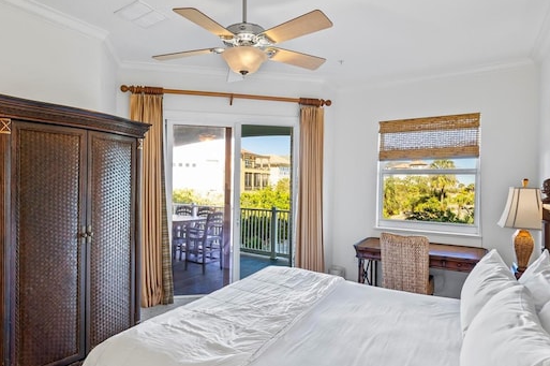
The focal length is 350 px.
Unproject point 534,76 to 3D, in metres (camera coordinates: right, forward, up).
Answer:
(2.60, 3.76, 1.07)

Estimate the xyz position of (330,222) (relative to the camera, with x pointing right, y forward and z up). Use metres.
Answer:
(0.71, 4.67, -0.52)

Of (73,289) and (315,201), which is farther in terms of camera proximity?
(315,201)

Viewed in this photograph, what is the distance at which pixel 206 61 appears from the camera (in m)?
3.83

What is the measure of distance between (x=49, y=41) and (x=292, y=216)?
9.96 feet

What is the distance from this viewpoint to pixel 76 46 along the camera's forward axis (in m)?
2.94

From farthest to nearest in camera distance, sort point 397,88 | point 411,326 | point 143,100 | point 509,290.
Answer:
point 397,88
point 143,100
point 411,326
point 509,290

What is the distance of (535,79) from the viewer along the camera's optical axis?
12.3 ft

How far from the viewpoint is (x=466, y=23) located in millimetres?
2994

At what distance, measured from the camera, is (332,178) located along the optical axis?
4704 mm

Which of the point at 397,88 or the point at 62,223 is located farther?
the point at 397,88

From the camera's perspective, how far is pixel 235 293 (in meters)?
2.32

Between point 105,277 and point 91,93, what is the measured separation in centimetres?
164

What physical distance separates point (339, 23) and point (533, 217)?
218cm

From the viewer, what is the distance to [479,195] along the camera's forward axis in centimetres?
403

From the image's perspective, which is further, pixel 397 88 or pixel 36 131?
pixel 397 88

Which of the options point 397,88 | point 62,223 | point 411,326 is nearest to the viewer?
point 411,326

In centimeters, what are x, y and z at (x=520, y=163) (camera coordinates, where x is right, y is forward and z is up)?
(252, 384, 20)

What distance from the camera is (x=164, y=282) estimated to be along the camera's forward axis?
3843mm

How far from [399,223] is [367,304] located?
236 centimetres

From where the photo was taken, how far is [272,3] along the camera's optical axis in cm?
260

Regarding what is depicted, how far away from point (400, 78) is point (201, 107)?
7.86 feet

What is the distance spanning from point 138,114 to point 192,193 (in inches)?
41.8
